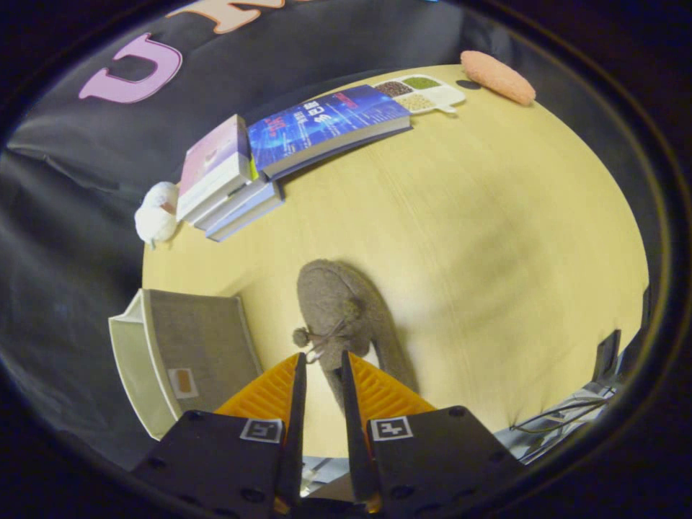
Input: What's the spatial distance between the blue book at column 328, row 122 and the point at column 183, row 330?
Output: The segment joining the blue book at column 328, row 122 and the point at column 183, row 330 has a length of 40 centimetres.
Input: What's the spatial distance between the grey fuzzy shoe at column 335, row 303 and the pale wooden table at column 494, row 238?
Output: The segment joining the grey fuzzy shoe at column 335, row 303 and the pale wooden table at column 494, row 238 has a length of 21 centimetres.
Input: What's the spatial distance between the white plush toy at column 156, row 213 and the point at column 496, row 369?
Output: The segment joining the white plush toy at column 156, row 213 and the point at column 496, row 369 has a length of 71 centimetres.
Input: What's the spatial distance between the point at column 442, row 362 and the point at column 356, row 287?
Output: The segment joining the point at column 442, row 362 and the point at column 356, row 287 has a length of 15 centimetres.
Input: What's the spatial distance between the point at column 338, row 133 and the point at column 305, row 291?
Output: The segment joining the point at column 338, row 133 and the point at column 305, row 291 has a length of 27 centimetres.
